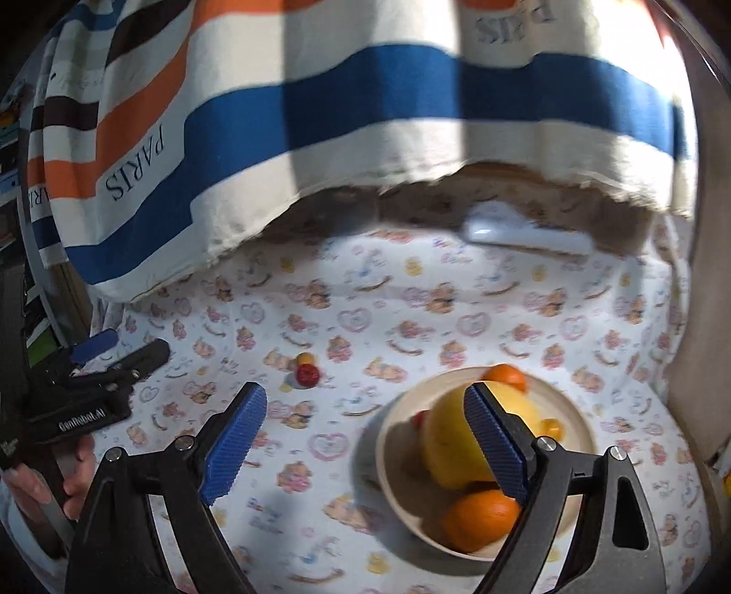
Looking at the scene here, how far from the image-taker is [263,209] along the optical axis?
187 millimetres

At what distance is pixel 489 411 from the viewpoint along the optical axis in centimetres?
8.9

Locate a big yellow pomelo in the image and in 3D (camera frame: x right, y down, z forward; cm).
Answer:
[452, 439], at (5.2, 7.9, 15.0)

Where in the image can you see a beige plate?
(393, 425)

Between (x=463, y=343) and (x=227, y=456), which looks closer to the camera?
(x=227, y=456)

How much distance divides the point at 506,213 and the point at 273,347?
0.342 meters

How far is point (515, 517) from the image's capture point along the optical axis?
117 mm

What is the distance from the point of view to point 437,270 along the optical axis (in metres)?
0.264

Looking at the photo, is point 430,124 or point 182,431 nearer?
point 430,124

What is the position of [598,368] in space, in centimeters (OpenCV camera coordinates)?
(28.5, 7.4, 25.1)

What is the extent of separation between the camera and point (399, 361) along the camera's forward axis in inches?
12.46

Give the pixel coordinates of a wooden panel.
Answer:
[704, 320]

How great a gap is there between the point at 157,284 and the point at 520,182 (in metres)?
0.485

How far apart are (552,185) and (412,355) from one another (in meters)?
0.313

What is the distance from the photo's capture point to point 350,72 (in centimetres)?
15.3

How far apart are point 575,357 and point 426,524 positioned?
261mm

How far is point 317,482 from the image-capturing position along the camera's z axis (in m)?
0.198

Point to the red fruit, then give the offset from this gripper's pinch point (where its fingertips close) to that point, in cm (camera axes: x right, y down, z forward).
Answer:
[308,374], offset (-6.2, 3.5, 16.2)

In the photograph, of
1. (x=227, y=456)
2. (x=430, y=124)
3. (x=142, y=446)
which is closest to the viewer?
(x=227, y=456)

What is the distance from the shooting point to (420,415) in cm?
23.2

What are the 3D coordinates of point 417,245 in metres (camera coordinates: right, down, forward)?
(0.049, -0.060, 0.261)
